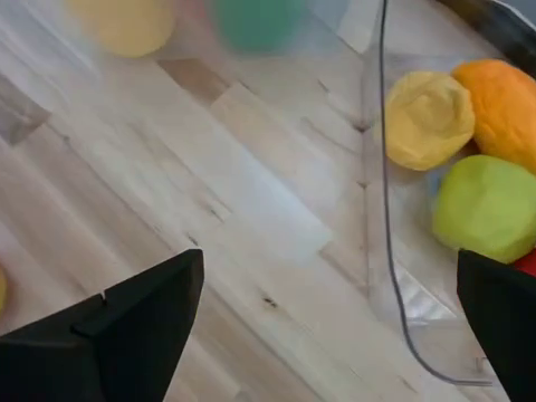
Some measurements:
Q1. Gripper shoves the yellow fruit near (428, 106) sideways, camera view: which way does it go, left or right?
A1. Right

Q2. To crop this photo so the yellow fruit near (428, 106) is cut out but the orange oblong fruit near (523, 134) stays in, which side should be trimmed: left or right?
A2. Left

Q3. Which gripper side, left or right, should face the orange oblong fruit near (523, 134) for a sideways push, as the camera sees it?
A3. Right

